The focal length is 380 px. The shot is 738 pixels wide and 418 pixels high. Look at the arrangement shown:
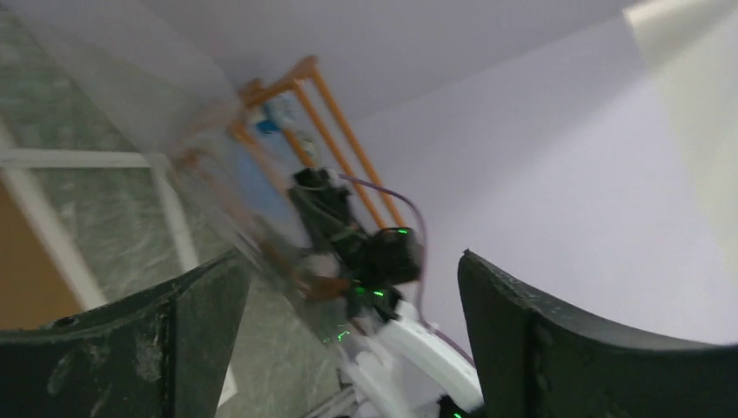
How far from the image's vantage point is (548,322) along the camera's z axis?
78 mm

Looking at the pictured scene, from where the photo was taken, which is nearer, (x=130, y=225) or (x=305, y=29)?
(x=130, y=225)

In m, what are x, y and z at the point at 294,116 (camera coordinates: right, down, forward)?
(-0.131, -0.170, 0.672)

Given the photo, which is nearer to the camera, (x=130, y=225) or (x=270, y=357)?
(x=130, y=225)

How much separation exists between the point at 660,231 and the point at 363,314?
2.208 ft

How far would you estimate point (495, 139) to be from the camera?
3.048 ft

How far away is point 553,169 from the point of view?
86.8 centimetres

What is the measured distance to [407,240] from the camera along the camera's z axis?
19.21 inches

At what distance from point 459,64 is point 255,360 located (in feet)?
2.65

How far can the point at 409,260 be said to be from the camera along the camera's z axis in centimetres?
49.2

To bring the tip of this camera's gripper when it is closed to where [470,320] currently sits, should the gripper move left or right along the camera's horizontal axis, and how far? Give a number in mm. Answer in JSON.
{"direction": "right", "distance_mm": 42}

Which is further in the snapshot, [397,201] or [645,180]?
[397,201]

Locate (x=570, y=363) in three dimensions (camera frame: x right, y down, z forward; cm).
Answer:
(3.6, 2.7, 6.7)

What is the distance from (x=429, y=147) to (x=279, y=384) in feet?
2.19

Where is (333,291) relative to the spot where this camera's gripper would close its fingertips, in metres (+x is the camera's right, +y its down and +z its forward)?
(-0.043, 0.097, 0.389)

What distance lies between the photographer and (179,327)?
0.09m

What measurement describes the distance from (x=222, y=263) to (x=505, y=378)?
0.09m

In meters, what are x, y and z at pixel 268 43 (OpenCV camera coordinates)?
(-0.186, -0.315, 0.700)

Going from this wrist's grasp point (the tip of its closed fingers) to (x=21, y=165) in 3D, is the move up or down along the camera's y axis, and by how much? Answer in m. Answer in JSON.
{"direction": "up", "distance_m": 0.075}

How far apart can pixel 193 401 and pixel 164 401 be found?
0.02 meters

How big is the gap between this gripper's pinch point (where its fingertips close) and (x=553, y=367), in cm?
8.8

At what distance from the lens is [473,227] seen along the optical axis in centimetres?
92.7

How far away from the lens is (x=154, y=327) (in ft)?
0.27

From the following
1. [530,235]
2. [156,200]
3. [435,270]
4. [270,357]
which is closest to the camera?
[156,200]

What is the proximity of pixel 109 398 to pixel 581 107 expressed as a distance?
99.6cm

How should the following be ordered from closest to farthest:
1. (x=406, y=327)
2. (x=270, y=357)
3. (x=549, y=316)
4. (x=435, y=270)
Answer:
(x=549, y=316) < (x=406, y=327) < (x=270, y=357) < (x=435, y=270)

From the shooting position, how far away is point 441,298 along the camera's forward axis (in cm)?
94.0
